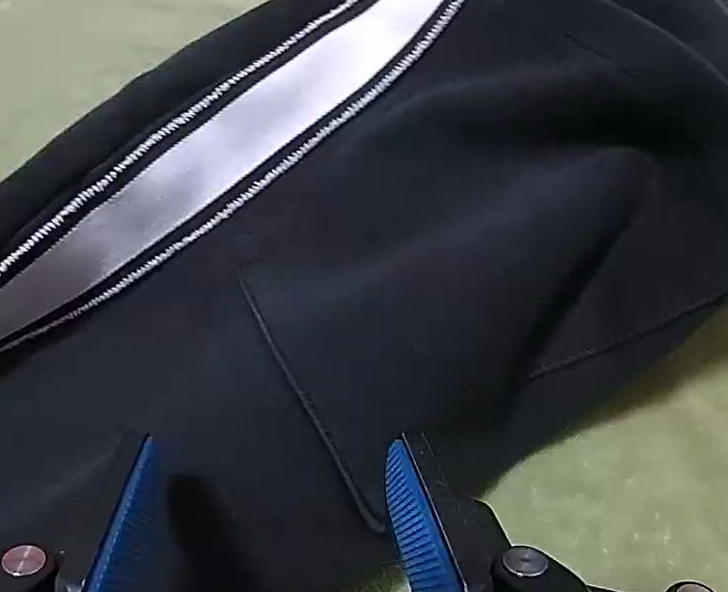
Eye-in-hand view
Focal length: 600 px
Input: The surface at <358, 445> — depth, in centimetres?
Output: 16.5 centimetres.
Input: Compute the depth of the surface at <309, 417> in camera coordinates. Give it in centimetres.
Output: 16.7 centimetres.
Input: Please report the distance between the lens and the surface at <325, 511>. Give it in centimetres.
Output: 16.0 centimetres.
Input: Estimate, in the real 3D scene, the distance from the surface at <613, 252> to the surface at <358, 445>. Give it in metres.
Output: 0.098 metres.
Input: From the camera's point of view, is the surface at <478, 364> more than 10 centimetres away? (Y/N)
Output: Y.
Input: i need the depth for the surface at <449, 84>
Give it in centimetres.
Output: 21.2 centimetres.
